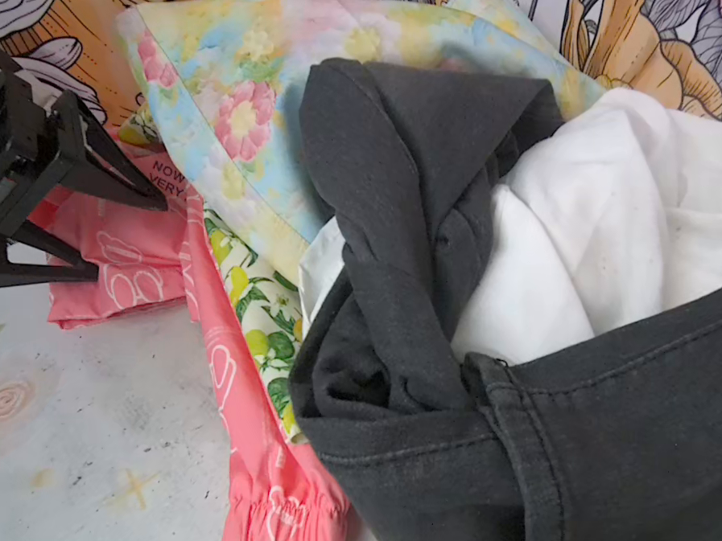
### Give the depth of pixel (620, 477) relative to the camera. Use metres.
0.184 metres

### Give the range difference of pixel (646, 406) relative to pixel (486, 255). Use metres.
-0.049 metres

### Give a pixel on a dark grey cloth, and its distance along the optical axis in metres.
(604, 453), 0.192 metres

